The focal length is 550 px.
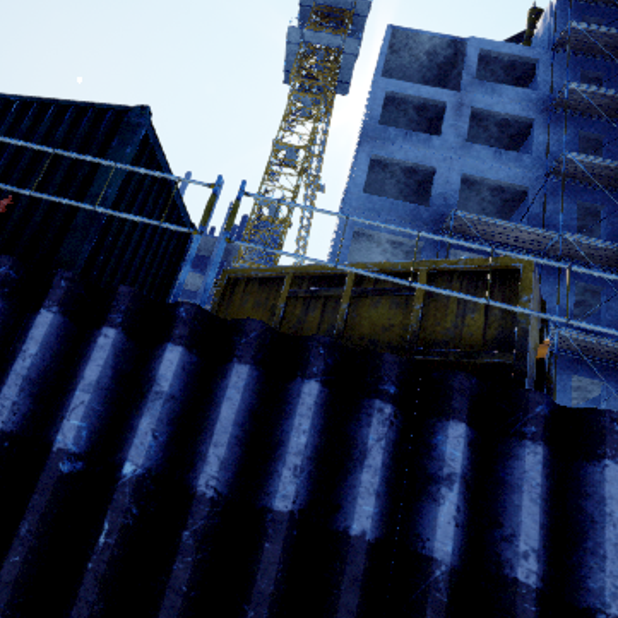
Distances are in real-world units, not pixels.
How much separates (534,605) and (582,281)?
2211cm

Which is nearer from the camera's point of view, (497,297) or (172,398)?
(172,398)

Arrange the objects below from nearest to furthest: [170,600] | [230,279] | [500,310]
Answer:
1. [170,600]
2. [500,310]
3. [230,279]

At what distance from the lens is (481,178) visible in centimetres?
2510

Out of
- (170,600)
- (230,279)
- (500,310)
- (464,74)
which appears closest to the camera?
(170,600)

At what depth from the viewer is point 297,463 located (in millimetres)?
3612

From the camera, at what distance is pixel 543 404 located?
13.0ft

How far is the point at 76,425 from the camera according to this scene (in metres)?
3.54

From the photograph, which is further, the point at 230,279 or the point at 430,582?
the point at 230,279

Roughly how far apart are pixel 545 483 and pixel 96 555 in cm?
288

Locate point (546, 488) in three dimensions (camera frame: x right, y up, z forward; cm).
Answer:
(150, -116, 379)

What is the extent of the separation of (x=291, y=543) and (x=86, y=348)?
195cm

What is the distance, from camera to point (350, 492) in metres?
3.62

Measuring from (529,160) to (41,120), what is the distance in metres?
23.8

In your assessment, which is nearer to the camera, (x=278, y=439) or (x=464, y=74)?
(x=278, y=439)

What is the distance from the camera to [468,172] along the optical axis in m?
25.0

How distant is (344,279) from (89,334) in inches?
125

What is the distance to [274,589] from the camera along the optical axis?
3.31 meters

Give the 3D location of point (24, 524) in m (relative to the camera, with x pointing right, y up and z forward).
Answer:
(-1.79, -1.35, 3.26)

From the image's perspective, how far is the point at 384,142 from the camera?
2531 centimetres

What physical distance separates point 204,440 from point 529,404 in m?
2.22

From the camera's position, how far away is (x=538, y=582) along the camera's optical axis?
3518mm

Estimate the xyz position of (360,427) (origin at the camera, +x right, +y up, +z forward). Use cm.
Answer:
(32, -80, 382)
